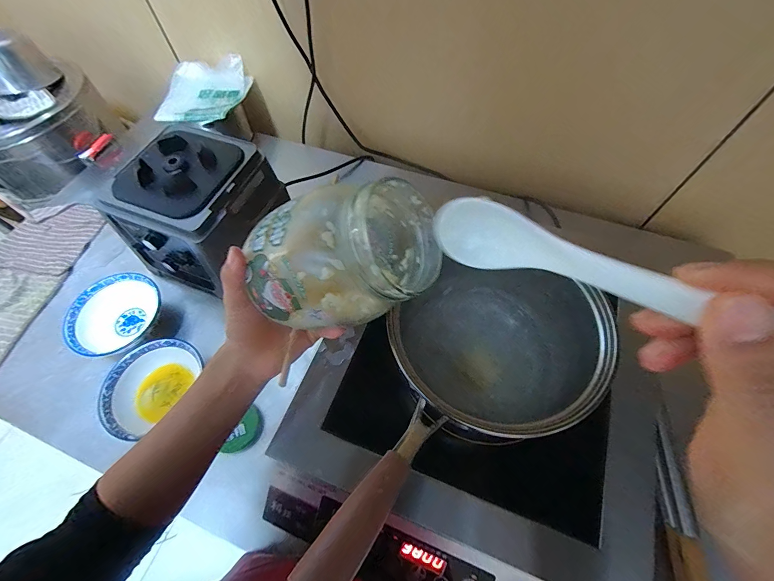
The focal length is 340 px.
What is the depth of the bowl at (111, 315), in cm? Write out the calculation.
Opposite edges: (65, 316), (158, 316)
True size across the line of sight ≈ 17.2 cm
Apparent size = 158 - 65 = 93 px
Depth = focal length × true size / apparent size = 340 × 17.2 / 93 = 62.9 cm
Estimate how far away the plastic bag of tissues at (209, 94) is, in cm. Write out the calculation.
Opposite edges: (163, 99), (252, 84)
True size across the line of sight ≈ 21.9 cm
Apparent size = √((252 - 163)² + (99 - 84)²) = 90 px
Depth = focal length × true size / apparent size = 340 × 21.9 / 90 = 82.7 cm
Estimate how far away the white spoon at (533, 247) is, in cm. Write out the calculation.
Opposite edges: (435, 215), (699, 321)
True size across the line of sight ≈ 12.5 cm
Apparent size = √((699 - 435)² + (321 - 215)²) = 284 px
Depth = focal length × true size / apparent size = 340 × 12.5 / 284 = 15.0 cm
